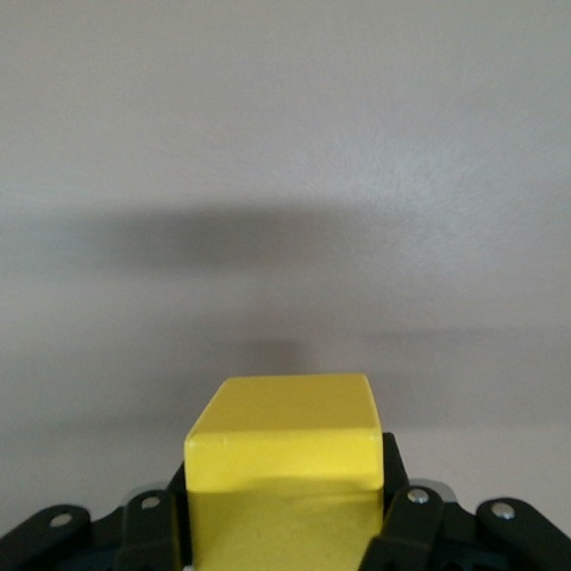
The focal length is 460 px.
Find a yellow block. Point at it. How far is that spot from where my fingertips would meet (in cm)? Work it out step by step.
Where the fingertips would meet: at (296, 455), depth ≈ 16.4 cm
Yellow block: at (282, 451), depth ≈ 11.7 cm
Ahead = object depth - fingertip depth = 11.7 - 16.4 = -4.7 cm
Right of the fingertips ≈ 0.0 cm
Down from the fingertips ≈ -1.8 cm
Straight-line distance = √(ahead² + right² + down²) = √((-4.7)² + 0.0² + (-1.8)²) = 5.0 cm
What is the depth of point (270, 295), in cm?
19.6
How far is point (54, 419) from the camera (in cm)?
20.4
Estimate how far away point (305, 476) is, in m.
0.117
